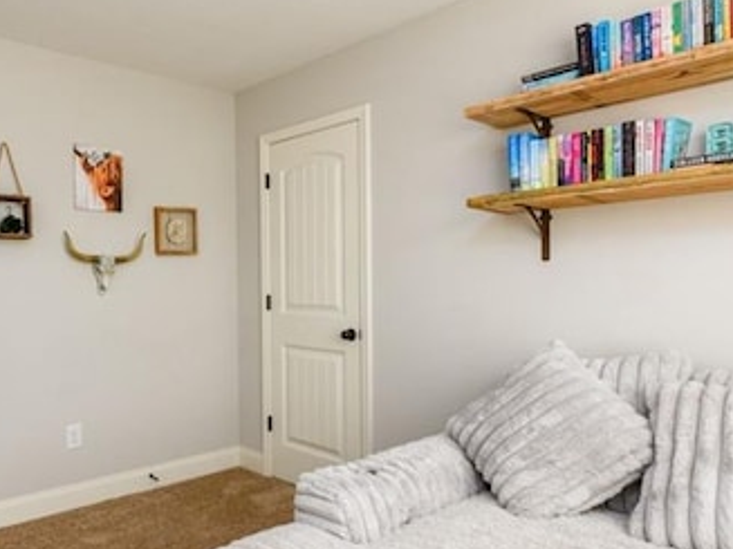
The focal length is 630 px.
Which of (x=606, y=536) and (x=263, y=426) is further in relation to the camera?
(x=263, y=426)

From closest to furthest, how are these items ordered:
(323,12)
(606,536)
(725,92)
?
(606,536) → (725,92) → (323,12)

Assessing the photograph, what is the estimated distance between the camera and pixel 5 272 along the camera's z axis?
9.14 ft

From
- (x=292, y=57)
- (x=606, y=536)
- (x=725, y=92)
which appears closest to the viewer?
(x=606, y=536)

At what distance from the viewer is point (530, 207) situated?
254 centimetres

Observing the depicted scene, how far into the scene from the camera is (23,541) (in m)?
2.58

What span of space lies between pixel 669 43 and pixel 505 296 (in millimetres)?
1044

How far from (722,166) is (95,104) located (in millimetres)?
2757

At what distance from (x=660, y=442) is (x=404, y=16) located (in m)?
2.06

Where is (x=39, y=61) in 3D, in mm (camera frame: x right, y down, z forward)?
(-1655, -1080, 2934)

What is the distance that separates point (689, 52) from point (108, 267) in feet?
8.52

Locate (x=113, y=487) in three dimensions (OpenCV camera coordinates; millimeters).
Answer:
(-1378, 1159, 3186)

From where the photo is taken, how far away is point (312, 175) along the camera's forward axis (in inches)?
136

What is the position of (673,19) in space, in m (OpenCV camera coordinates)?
(0.91, -0.79, 2.19)

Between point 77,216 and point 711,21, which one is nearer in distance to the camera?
point 711,21

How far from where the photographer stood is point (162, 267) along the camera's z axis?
137 inches

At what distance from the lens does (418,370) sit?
302cm

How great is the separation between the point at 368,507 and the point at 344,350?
1649 millimetres

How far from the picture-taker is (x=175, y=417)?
352cm

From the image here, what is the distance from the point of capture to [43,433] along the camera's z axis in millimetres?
2909

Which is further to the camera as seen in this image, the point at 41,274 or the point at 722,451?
the point at 41,274

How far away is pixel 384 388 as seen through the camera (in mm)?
3137

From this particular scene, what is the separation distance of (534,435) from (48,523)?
90.4 inches
